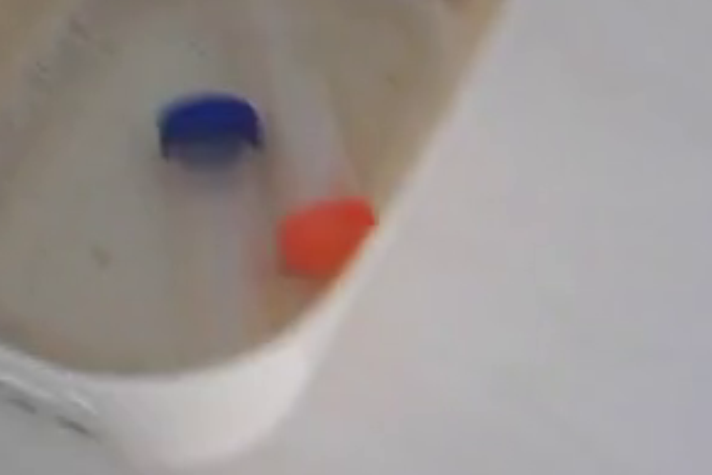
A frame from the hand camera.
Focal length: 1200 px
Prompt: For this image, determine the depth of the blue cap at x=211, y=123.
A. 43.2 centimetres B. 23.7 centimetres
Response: A

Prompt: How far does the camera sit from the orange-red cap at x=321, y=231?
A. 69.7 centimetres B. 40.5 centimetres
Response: B

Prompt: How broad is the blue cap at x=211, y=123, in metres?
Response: 0.026 metres

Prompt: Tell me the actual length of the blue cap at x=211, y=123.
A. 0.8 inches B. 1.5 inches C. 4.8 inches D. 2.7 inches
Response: B

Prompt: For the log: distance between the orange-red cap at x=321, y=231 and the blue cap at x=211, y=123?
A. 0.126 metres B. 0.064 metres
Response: B

